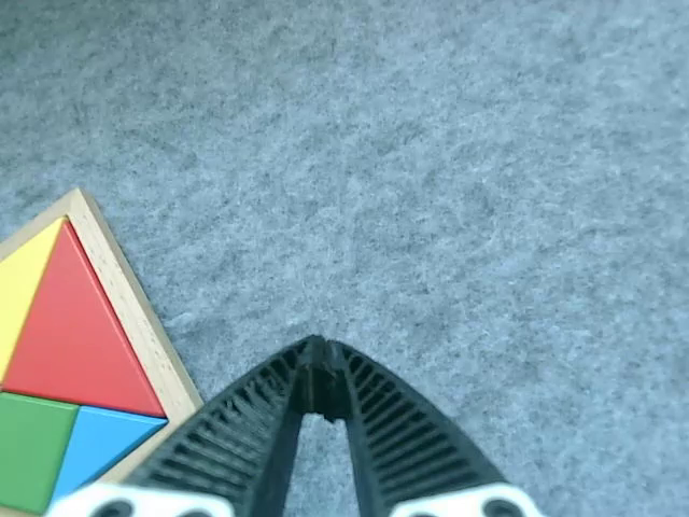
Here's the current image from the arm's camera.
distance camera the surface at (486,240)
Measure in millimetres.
166 mm from the camera.
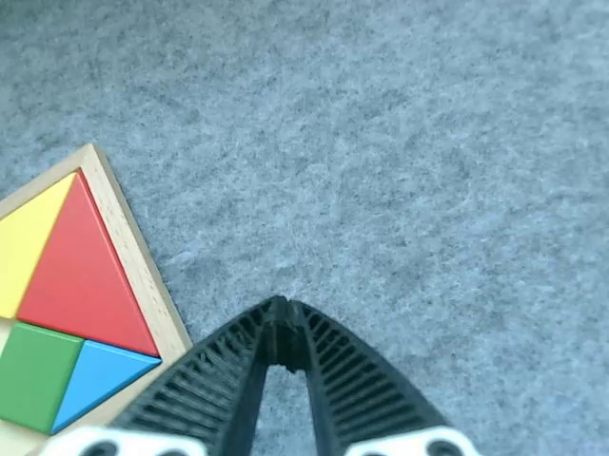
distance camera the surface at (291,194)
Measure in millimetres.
178 mm from the camera.
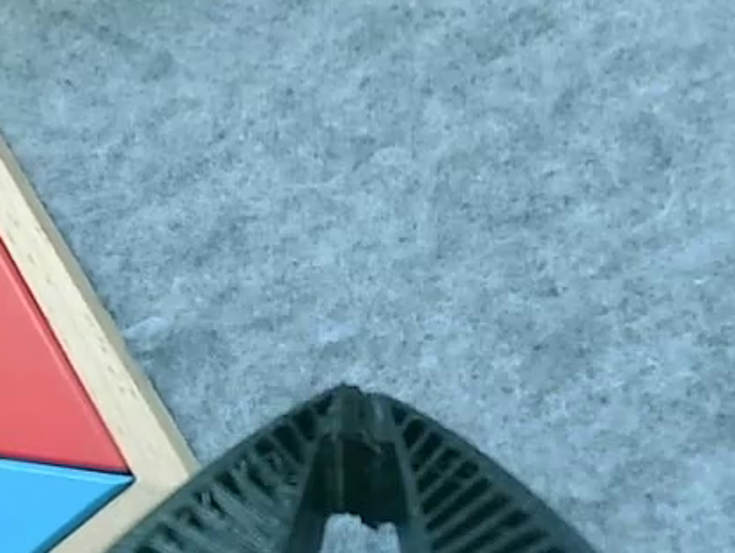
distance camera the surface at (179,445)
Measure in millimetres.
168 mm from the camera.
